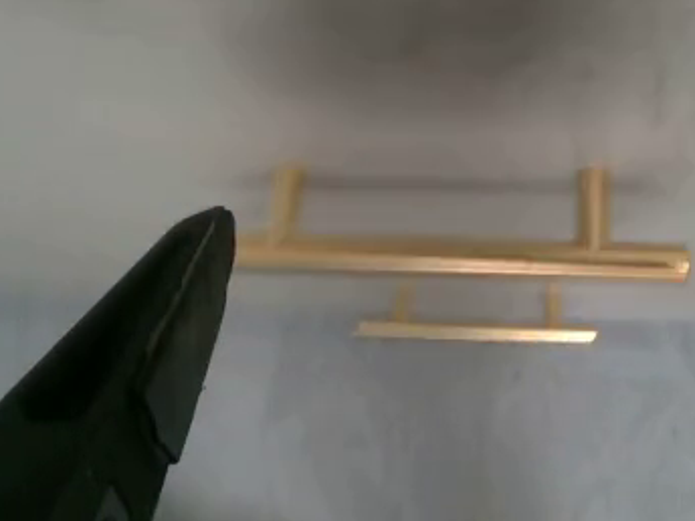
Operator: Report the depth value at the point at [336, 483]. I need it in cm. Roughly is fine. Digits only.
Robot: 59
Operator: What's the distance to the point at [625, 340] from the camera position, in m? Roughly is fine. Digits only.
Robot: 0.55
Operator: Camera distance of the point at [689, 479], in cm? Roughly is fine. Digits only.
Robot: 52
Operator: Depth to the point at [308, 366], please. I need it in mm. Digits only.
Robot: 628
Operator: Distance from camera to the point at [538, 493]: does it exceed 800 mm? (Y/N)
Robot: N
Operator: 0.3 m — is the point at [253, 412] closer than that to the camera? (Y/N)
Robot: N
